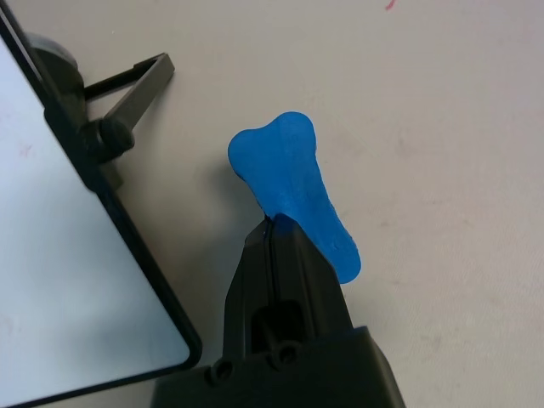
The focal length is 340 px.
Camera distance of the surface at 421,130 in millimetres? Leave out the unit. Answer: 172
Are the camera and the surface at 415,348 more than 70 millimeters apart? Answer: yes
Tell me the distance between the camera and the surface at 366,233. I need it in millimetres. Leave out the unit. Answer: 167
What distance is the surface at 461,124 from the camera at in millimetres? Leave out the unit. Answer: 172
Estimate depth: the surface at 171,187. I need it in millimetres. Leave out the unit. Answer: 176
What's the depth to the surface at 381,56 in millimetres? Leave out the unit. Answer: 179
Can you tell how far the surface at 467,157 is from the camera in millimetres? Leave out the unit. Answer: 169
